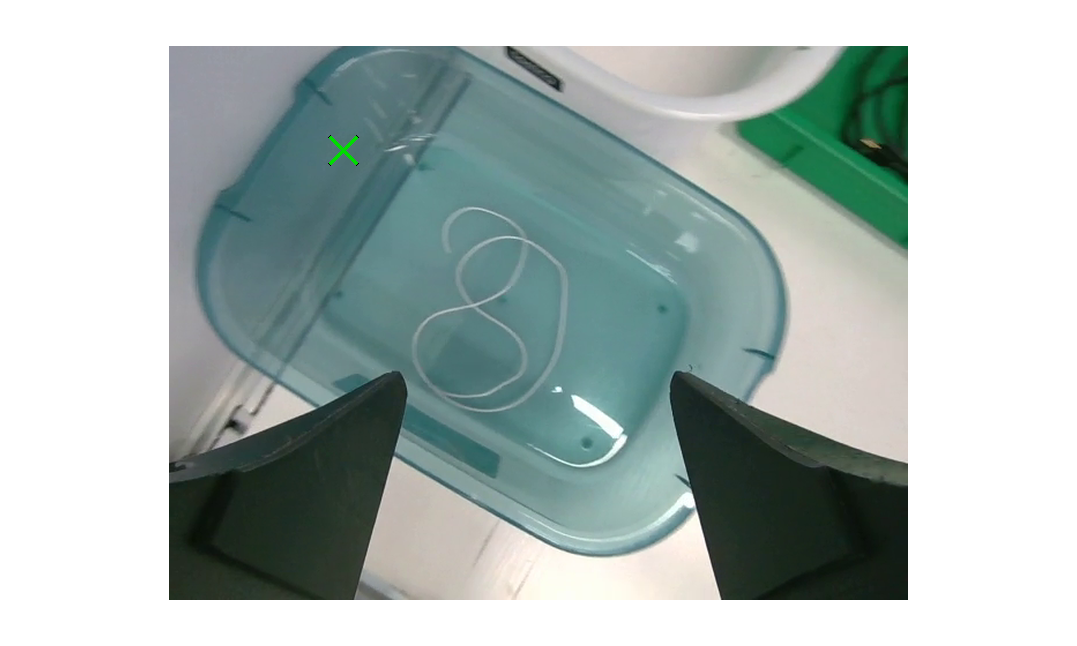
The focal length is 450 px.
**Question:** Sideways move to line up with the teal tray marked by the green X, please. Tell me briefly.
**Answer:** Close to 14.8 centimetres to the left.

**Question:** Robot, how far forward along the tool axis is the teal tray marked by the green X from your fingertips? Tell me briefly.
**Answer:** About 23.7 centimetres along the axis.

